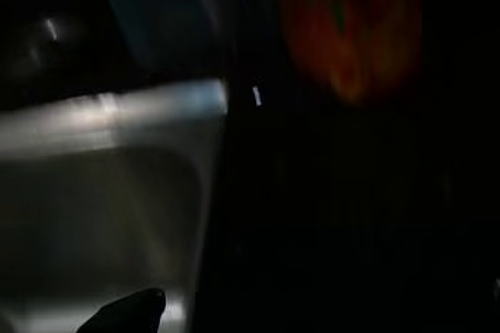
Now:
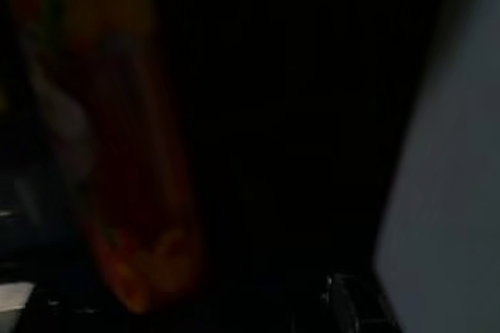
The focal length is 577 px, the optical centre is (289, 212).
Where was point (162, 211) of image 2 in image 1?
out of view
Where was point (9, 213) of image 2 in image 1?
[196, 2]
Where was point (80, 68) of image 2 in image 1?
out of view
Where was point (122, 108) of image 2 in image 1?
out of view
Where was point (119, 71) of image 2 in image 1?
out of view
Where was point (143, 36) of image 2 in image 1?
out of view
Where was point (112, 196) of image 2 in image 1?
out of view
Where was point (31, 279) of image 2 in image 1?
[216, 73]
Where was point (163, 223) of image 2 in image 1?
out of view
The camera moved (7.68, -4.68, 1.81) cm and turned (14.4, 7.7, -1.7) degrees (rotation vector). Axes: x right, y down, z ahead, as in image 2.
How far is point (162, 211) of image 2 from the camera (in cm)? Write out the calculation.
Match in image 1: out of view, so can't triangulate
Estimated depth ≈ 30.5 cm
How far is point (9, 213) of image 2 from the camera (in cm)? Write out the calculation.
Match in image 1: (196, 2)
Lens distortion: small
With the camera's turn undone = (196, 2) rotated by (-14.4, -7.7, 1.7) degrees = (126, 148)
Disparity in x = 126 - 9 = 117 px
Pixels from centre = 126 - 289 = -163 px
Depth = (focal length · move right - pixels from centre · move ahead) / disparity = (577 · 7.68 - (-163) · 1.81) / 117 = (4431.36 - (-295.03)) / 117 = 4726.39 / 117 = 40.4 cm
